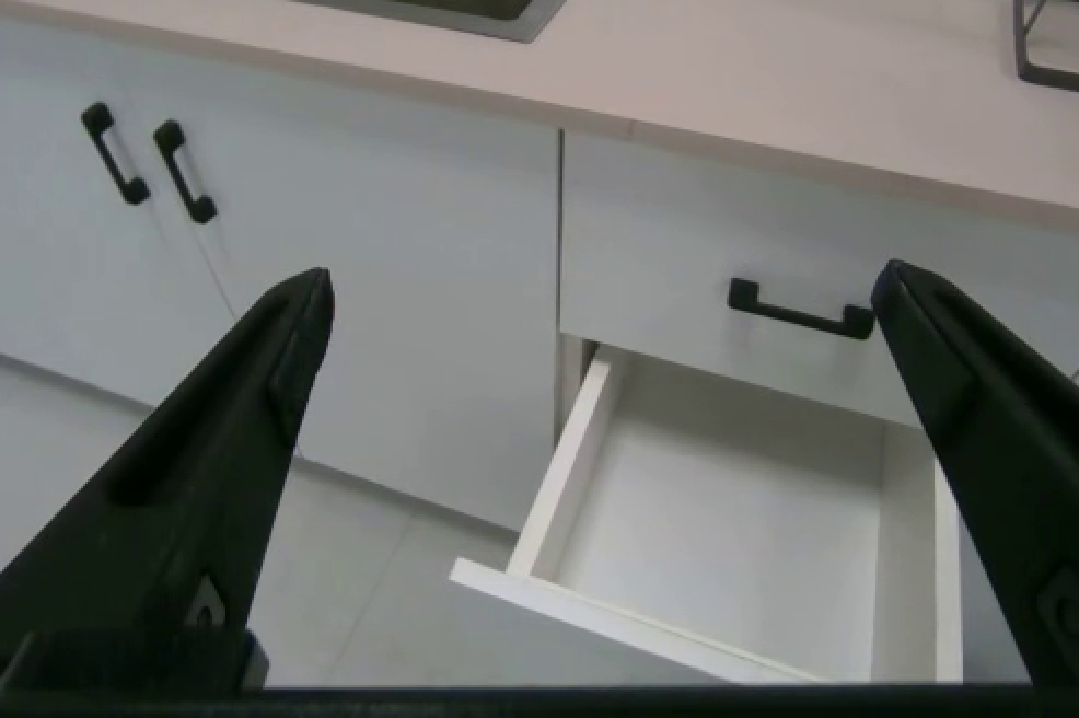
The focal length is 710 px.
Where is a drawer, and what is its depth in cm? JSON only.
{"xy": [738, 552], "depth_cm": 68.6}
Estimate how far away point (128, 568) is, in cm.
7.0
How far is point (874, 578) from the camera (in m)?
0.674
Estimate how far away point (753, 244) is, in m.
0.500
